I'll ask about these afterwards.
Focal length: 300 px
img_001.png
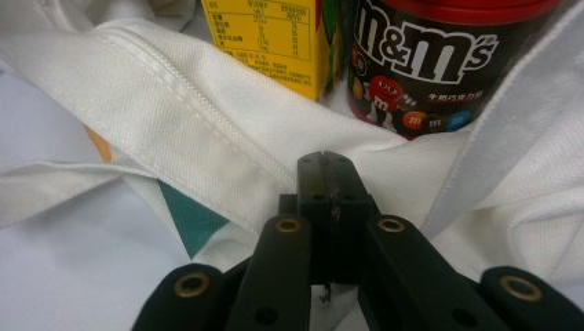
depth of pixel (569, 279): 3.5in
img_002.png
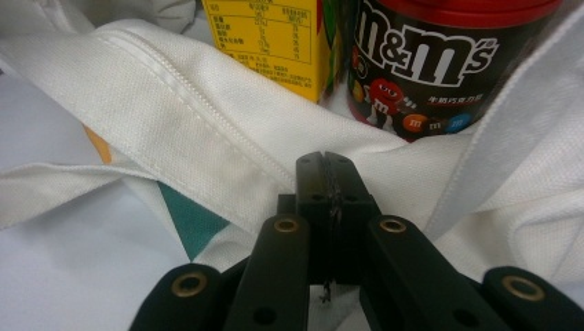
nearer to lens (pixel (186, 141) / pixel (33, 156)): pixel (186, 141)
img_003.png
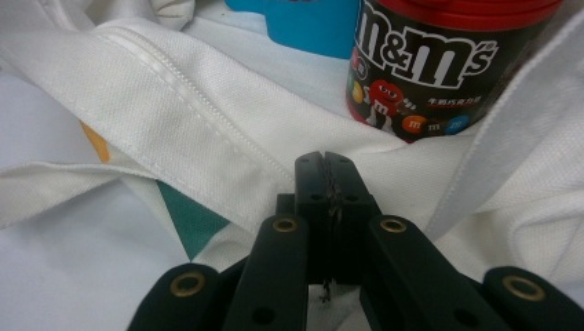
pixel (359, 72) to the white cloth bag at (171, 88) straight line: 3.0in
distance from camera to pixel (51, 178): 4.6in
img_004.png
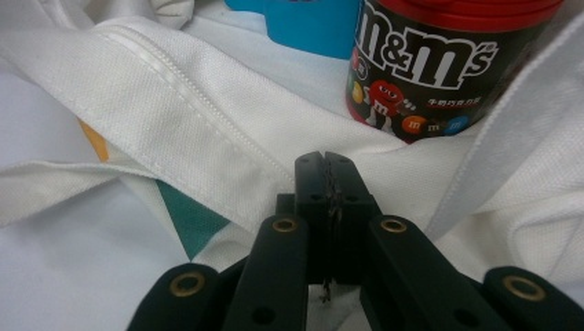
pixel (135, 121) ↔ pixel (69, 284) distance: 2.6in
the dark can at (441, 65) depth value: 4.1in
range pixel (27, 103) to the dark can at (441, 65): 8.2in
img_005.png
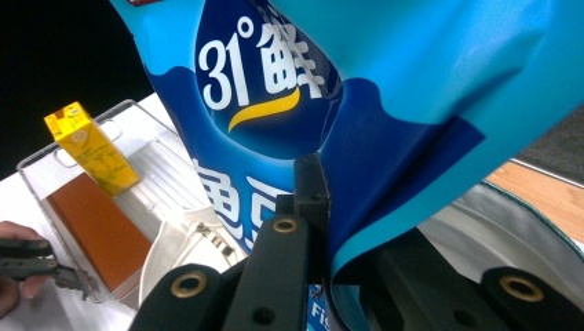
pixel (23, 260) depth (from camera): 10.8in
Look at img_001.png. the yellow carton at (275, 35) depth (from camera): 4.3in
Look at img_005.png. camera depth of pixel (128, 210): 15.3in
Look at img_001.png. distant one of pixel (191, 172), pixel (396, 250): pixel (191, 172)
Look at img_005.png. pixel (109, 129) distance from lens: 20.3in
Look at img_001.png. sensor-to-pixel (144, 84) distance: 3.8in
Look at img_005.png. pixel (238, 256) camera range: 10.0in
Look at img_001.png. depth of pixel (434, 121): 4.9in
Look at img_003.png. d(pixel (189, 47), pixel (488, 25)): 3.8in
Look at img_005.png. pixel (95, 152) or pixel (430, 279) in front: pixel (430, 279)
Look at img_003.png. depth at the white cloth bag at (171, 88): 3.8in
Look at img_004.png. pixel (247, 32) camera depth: 7.6in
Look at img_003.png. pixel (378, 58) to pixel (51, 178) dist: 5.3in
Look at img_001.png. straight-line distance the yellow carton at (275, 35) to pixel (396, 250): 3.4in
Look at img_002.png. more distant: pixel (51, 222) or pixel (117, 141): pixel (51, 222)
